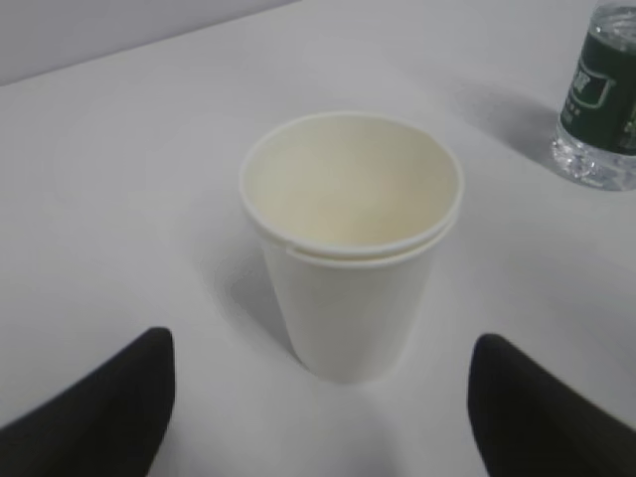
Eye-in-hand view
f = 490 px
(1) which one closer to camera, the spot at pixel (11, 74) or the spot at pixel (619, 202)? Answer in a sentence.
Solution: I'd say the spot at pixel (619, 202).
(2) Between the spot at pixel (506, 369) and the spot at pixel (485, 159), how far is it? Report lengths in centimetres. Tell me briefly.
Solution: ~23.0 centimetres
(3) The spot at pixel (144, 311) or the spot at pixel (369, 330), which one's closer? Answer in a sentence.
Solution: That would be the spot at pixel (369, 330).
